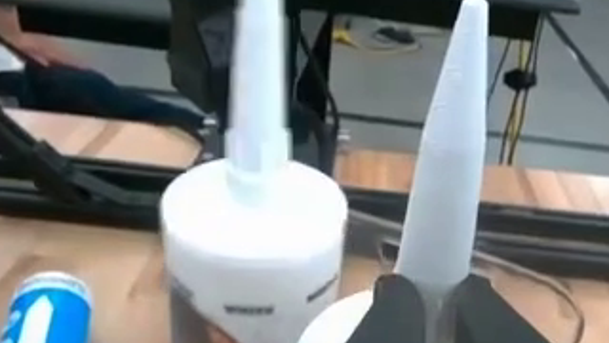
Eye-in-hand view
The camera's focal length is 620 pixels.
<question>What's the distance between the surface at (252, 134) and the surface at (461, 262)? A rough figure will do.</question>
<answer>roughly 77 mm</answer>
<question>Find the distance between the surface at (252, 134) and the camera. A rough figure will do.</question>
<answer>roughly 163 mm</answer>
<question>For this image, is the camera closer to the surface at (86, 143) or not, when compared with the surface at (181, 221)? Write 1 for yes and 0 for no.</question>
<answer>0</answer>
<question>Can you estimate how far the surface at (598, 42) is from the surface at (86, 143)? A rough figure will do.</question>
<answer>roughly 4063 mm</answer>
